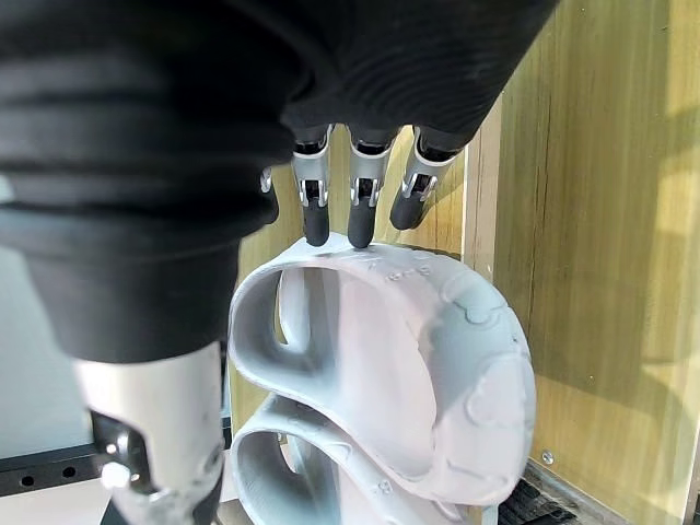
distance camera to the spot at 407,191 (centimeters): 12.8
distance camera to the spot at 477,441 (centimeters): 11.5
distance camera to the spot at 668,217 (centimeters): 18.7
